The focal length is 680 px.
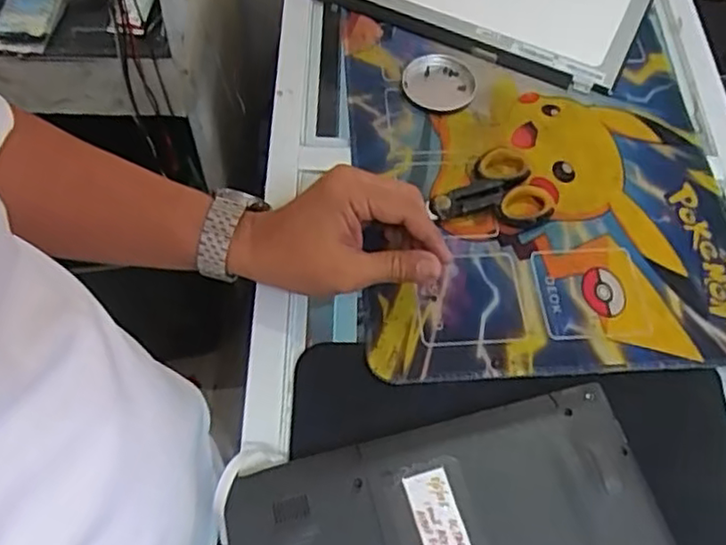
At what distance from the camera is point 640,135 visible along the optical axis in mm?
567

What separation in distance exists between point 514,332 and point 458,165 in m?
0.152

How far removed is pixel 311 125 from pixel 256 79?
0.766 m

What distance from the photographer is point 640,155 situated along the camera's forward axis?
22.13 inches

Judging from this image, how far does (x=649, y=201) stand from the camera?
21.09 inches

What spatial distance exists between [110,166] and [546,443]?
0.340 m

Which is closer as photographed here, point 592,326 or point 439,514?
point 439,514

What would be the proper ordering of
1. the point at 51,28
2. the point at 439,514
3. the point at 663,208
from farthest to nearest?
the point at 51,28 → the point at 663,208 → the point at 439,514

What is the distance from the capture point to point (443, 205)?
0.510m

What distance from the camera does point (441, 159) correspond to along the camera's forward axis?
1.799ft

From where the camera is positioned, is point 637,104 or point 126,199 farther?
point 637,104

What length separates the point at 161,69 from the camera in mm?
1019

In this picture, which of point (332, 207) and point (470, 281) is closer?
point (332, 207)

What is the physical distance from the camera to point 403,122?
567mm

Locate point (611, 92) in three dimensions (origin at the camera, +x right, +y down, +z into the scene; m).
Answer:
(0.213, -0.154, 0.580)

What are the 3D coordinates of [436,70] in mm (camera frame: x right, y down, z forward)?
(64, -176, 589)

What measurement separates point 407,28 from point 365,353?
0.321 meters

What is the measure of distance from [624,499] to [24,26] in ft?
3.392

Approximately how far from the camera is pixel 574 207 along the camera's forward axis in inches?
20.79

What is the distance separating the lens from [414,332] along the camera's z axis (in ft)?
1.545

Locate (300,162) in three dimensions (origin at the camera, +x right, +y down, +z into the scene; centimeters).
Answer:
(-5.1, -9.1, 55.7)

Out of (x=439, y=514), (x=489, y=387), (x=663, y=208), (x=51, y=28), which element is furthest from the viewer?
(x=51, y=28)

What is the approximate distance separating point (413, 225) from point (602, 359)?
16.2 centimetres
